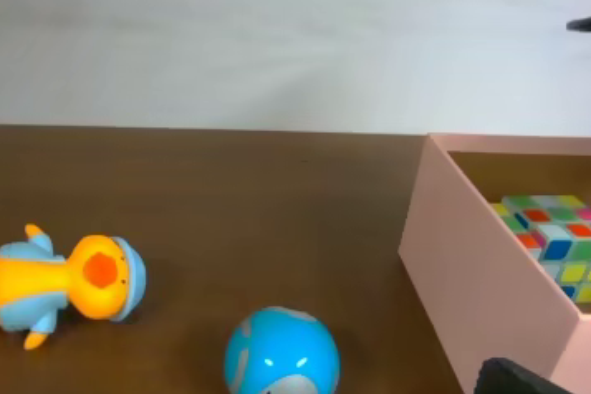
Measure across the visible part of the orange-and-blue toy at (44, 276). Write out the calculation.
Actual size ~ 6.6 cm
Opposite edges: (44, 234), (44, 341)
Size in pixels = 341 - 234 = 107 px
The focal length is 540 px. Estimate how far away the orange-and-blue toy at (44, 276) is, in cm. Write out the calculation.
Distance = focal length * actual size / size in pixels = 540 * 6.6 / 107 = 33.3 cm
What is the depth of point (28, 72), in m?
0.591
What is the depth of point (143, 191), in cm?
49.6
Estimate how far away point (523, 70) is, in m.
0.592
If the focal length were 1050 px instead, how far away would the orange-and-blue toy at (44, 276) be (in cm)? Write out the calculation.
Distance = focal length * actual size / size in pixels = 1050 * 6.6 / 107 = 64.8 cm
